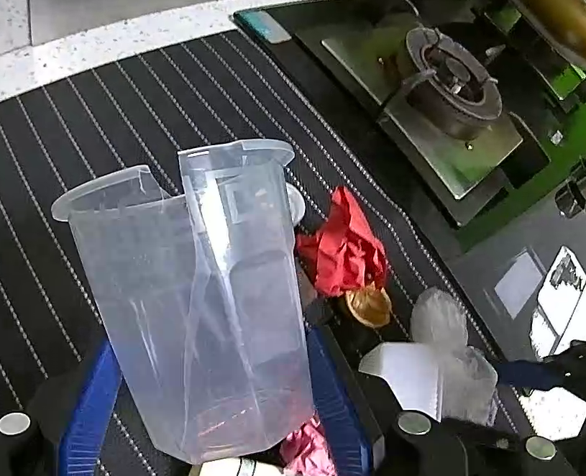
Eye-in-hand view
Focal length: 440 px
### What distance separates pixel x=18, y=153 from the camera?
234 mm

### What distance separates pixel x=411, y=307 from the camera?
299 mm

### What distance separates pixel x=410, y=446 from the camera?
74 mm

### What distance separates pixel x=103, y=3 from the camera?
292 mm

